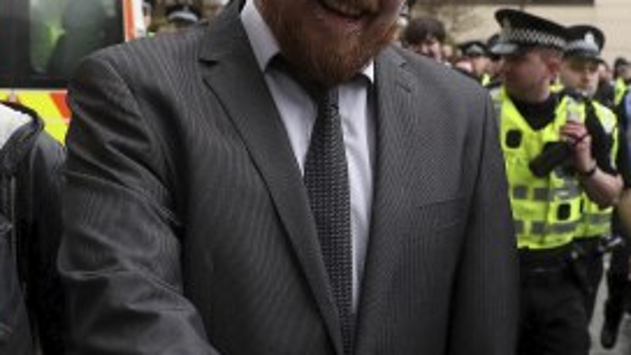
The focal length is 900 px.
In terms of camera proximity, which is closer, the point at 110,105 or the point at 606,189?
the point at 110,105

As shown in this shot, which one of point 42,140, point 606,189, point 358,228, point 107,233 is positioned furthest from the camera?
point 606,189

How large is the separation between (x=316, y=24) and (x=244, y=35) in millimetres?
167

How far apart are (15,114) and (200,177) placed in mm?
786

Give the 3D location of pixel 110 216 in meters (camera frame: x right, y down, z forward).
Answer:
(-0.34, 0.06, 1.51)

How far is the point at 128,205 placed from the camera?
5.01ft

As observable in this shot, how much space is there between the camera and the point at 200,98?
1.71 metres

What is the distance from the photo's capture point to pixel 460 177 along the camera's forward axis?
6.24 ft

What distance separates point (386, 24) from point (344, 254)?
473 millimetres

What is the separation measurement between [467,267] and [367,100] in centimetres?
41

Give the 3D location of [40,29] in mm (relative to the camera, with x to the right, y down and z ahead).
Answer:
(-1704, -923, 5561)

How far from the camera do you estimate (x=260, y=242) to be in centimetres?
164

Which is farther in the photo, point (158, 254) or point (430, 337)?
point (430, 337)

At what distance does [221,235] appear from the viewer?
1.62 meters

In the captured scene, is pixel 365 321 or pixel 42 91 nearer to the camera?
pixel 365 321

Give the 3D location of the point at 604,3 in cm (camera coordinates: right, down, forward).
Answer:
(862, -518, 2618)

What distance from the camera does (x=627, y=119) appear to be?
6910mm

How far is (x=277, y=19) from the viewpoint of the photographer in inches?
70.9

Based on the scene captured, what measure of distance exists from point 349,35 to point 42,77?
4278mm

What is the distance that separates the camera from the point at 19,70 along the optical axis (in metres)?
5.55

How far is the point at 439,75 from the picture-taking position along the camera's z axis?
2037 millimetres

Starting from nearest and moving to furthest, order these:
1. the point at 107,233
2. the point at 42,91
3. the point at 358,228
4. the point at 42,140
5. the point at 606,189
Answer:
the point at 107,233 → the point at 358,228 → the point at 42,140 → the point at 606,189 → the point at 42,91

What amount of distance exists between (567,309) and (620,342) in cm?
261
